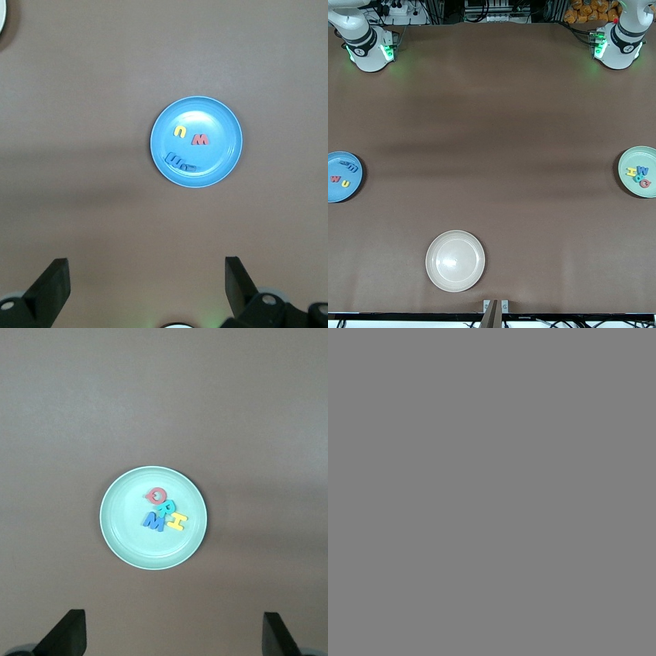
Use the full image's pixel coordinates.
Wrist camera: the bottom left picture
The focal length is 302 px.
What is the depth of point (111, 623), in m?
0.628
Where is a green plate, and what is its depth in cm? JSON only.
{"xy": [119, 535], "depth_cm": 57.9}
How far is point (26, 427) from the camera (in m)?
0.540
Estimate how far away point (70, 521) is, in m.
0.579
